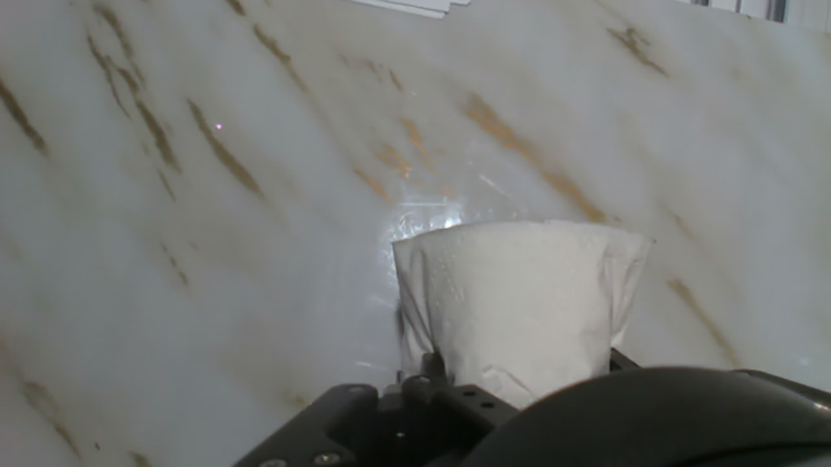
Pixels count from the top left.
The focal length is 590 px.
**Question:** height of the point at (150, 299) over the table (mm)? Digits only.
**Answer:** 0

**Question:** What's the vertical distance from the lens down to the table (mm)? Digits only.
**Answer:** 318

